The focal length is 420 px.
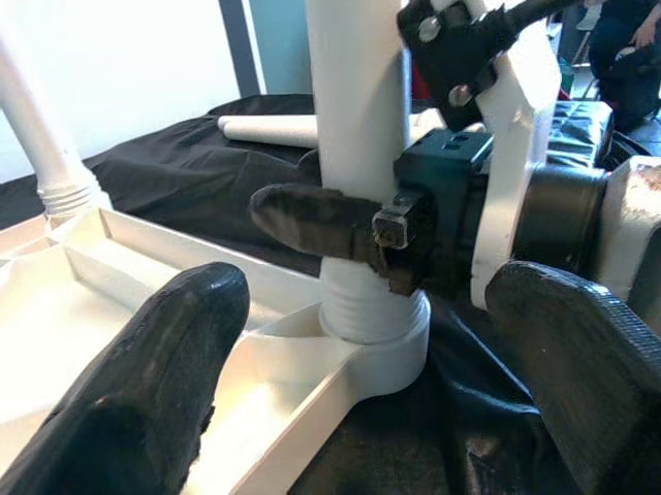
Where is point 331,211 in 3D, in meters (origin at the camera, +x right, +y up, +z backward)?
(-0.002, 0.013, -0.162)

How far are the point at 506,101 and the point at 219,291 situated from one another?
94 millimetres

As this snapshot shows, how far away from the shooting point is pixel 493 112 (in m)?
0.12

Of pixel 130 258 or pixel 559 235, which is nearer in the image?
pixel 559 235

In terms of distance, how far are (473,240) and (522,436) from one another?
9.6cm

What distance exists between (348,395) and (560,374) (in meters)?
0.14

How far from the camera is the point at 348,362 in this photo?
19.2 centimetres

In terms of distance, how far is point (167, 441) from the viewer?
0.204ft

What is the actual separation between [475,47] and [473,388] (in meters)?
0.15

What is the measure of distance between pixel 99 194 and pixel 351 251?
0.34m

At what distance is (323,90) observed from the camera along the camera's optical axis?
6.04 inches

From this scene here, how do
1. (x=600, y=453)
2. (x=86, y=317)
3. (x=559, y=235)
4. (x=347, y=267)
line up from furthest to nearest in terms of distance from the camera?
(x=86, y=317) → (x=347, y=267) → (x=559, y=235) → (x=600, y=453)

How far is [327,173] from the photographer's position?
0.17 m

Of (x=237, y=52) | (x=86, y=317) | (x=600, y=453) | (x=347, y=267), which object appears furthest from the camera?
(x=237, y=52)

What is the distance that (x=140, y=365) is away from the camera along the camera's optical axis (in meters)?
0.06

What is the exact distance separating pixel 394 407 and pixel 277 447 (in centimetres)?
6.3

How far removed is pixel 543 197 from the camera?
129 mm

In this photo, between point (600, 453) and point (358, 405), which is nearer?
point (600, 453)

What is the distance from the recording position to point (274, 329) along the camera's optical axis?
208 mm

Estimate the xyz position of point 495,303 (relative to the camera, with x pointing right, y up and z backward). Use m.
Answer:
(0.038, -0.014, -0.099)

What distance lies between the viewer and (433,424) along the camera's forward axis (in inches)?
7.39

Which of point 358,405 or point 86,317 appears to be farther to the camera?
point 86,317

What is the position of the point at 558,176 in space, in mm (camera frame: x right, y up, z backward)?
(69, 22, -130)
